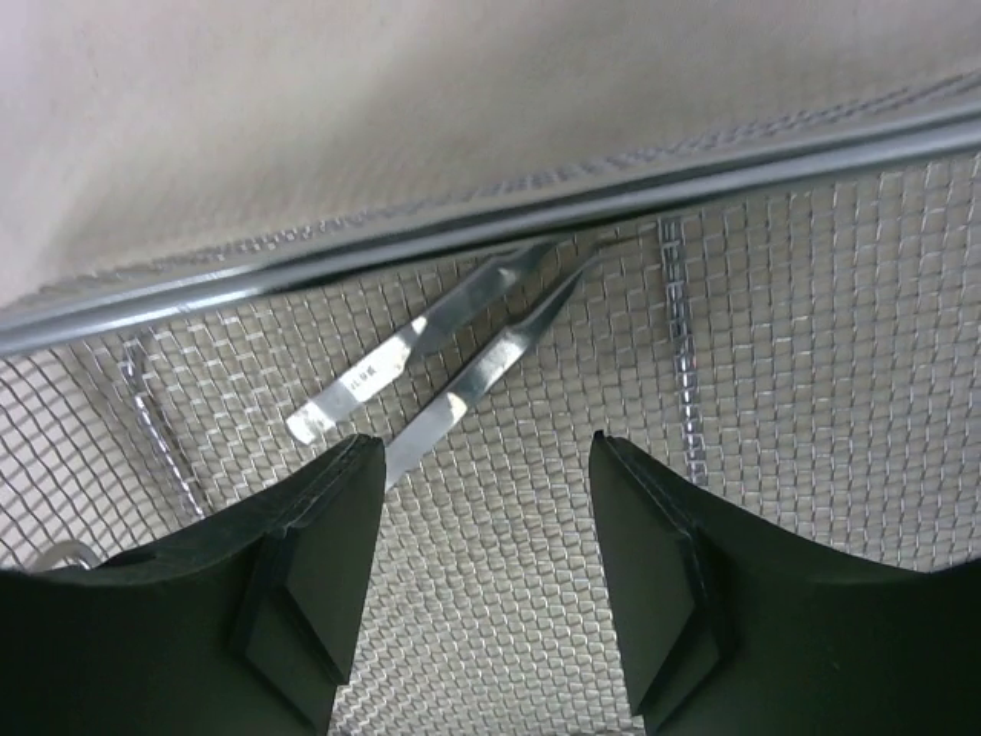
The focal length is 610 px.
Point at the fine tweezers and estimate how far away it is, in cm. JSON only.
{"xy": [492, 279], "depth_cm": 15.3}
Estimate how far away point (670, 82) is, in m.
0.13
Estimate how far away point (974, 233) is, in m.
0.14
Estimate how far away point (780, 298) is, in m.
0.15
